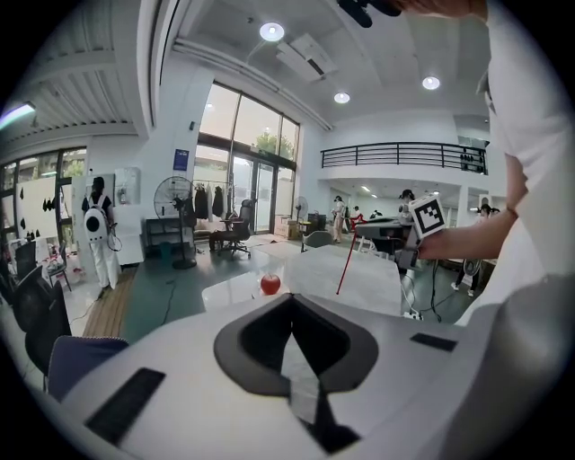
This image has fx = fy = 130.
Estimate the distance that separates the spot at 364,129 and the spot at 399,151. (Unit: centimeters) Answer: Just about 158.4 centimeters.
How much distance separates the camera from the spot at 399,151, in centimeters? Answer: The spot at 399,151 sits about 337.2 centimeters away.
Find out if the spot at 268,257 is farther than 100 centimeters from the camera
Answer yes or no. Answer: yes
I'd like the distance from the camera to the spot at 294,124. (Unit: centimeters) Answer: 449.0 centimeters.
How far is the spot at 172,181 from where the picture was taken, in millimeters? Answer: Roughly 2173 millimeters from the viewpoint.
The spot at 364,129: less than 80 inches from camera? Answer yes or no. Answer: no
